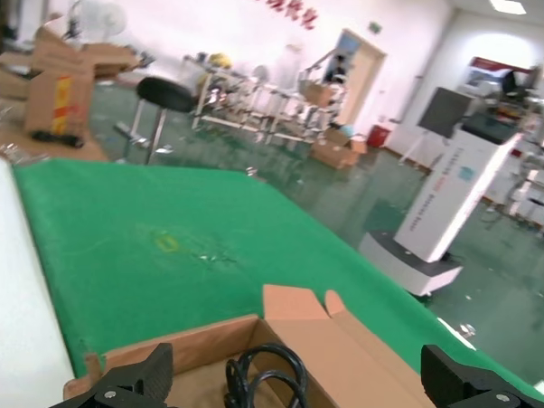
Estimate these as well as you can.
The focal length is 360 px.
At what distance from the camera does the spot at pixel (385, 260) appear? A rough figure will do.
223 centimeters or so.
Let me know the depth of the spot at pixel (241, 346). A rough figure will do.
Somewhere near 41 centimeters.
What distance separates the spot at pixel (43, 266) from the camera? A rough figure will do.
The depth is 43 centimeters.
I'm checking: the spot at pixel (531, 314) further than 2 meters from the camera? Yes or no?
Yes
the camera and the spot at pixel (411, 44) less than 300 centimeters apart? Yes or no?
No
